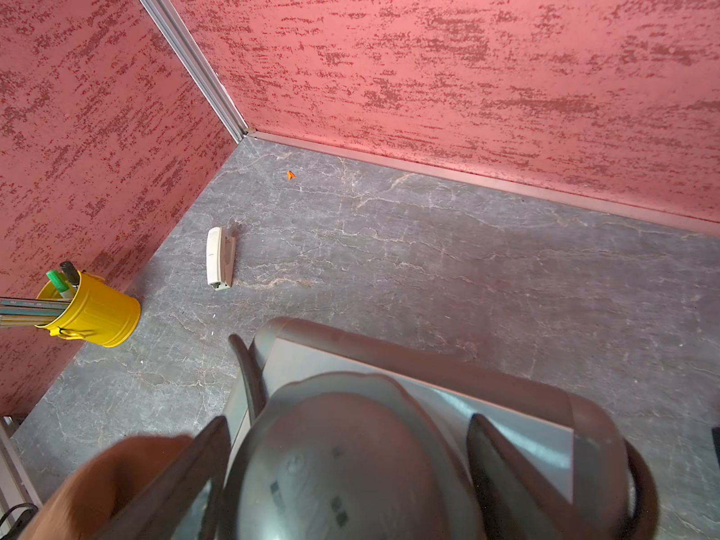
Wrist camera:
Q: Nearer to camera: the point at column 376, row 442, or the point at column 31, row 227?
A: The point at column 376, row 442.
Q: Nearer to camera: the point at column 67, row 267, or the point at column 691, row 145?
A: The point at column 691, row 145.
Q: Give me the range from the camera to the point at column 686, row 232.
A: 39.5 cm.
